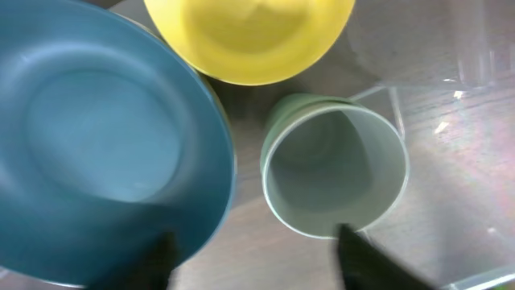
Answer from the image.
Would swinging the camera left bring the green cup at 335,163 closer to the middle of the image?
no
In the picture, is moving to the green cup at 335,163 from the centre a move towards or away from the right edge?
towards
